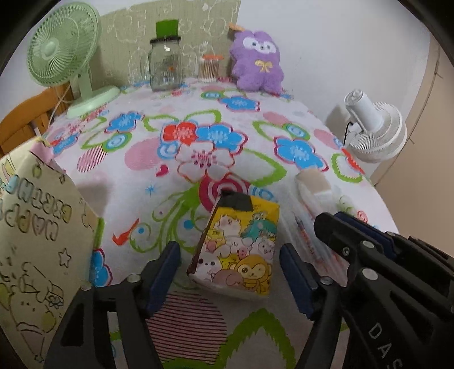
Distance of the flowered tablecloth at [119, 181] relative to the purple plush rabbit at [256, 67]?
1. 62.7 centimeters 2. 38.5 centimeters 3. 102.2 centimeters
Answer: 2.
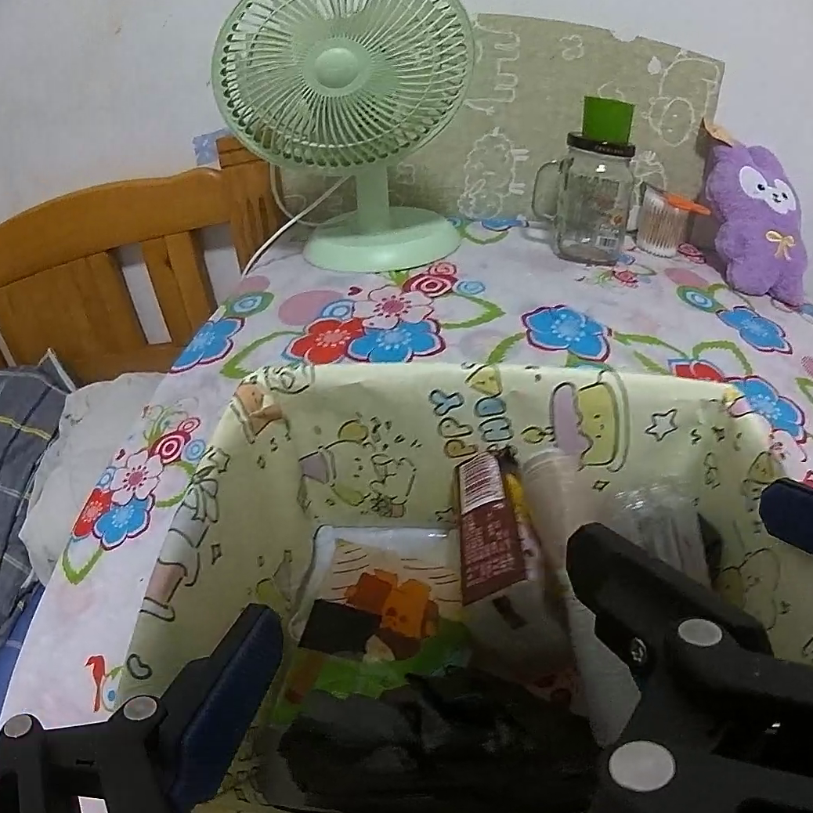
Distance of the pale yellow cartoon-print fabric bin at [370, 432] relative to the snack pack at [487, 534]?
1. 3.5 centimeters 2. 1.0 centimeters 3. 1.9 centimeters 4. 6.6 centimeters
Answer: 4.
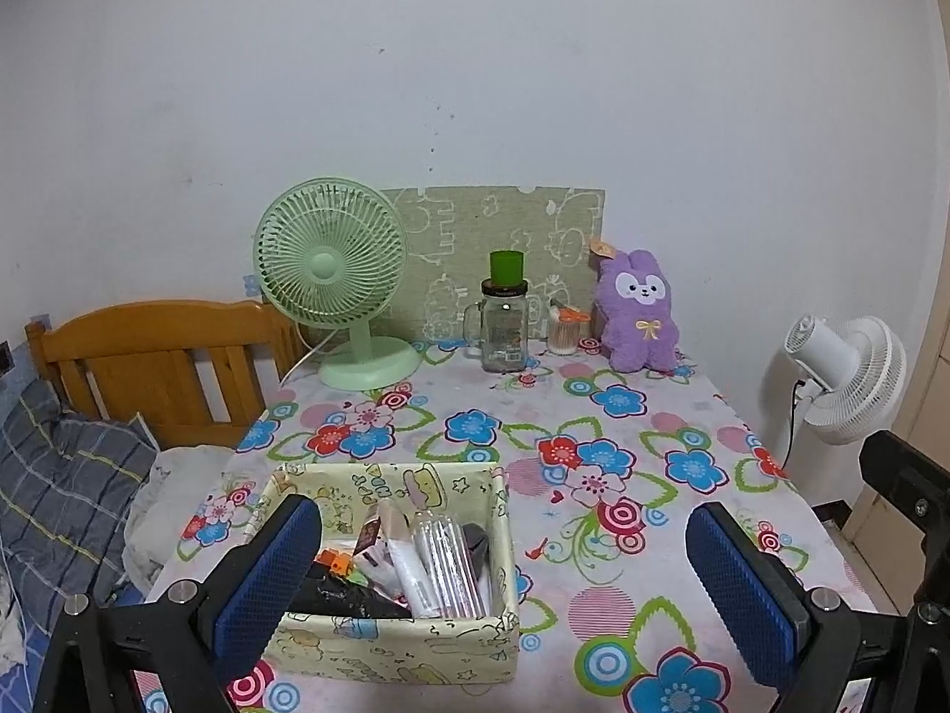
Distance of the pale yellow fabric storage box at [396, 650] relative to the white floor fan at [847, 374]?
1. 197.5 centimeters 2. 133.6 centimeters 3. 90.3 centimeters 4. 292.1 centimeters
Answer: 3.
